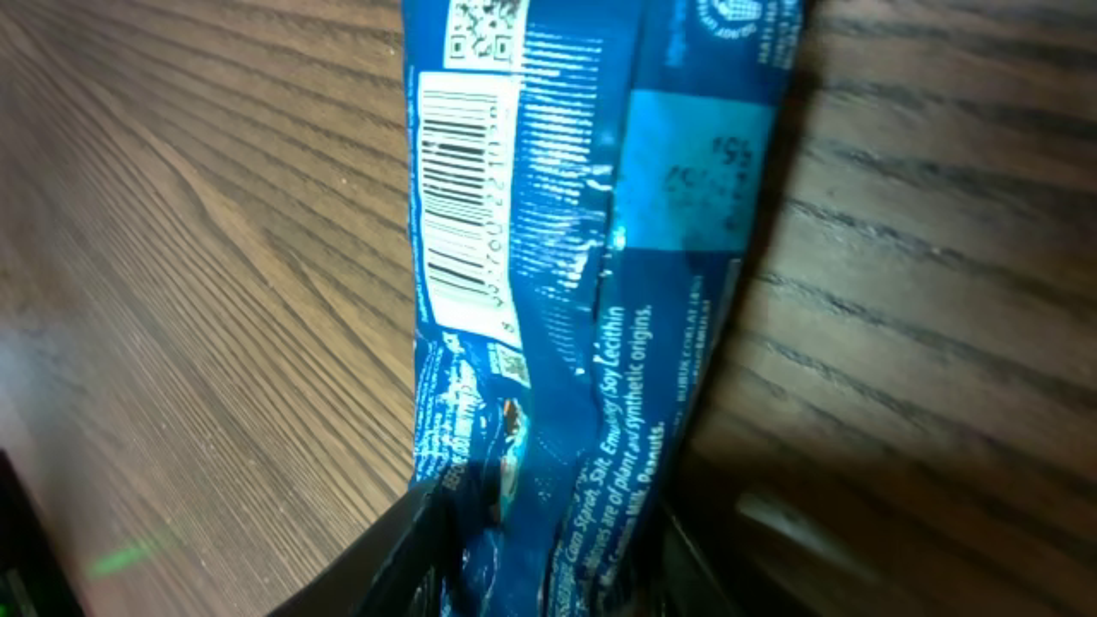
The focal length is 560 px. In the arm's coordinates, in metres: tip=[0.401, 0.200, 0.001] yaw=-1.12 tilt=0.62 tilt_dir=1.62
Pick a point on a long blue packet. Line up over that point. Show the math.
Long blue packet: at (592, 103)
Where the gripper would land: (542, 509)
Error right in the image ≈ 0.016 m
Error up in the image ≈ 0.062 m
Image right, in the arm's axes = (cos(yaw), sin(yaw)) = (cos(-1.12), sin(-1.12)) = (0.436, -0.900)
Image up, in the arm's axes = (-sin(yaw), cos(yaw)) = (0.900, 0.436)
Move = error right * image right + error up * image up = 0.016 * (0.436, -0.900) + 0.062 * (0.900, 0.436) = (0.063, 0.013) m
Target = tip + move = (0.401, 0.200) + (0.063, 0.013) = (0.464, 0.213) m
Distance to move = sqrt(0.063^2 + 0.013^2) = 0.064 m
Lined up to begin with (within 0.02 m)? 0.064 >= 0.02, so no
